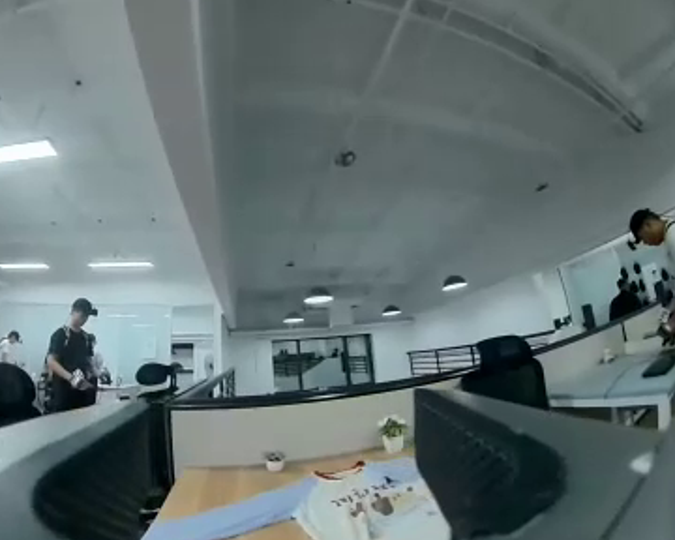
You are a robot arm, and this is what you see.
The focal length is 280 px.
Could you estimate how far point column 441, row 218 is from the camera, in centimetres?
Looks like 522.5 centimetres.
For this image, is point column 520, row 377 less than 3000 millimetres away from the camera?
yes
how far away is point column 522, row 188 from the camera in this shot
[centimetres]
It's 466.6 centimetres away.
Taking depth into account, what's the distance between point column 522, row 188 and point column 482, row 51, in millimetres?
They're about 3118 millimetres apart.
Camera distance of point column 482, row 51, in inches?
Somewhere near 88.0 inches.
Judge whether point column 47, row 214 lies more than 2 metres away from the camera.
yes
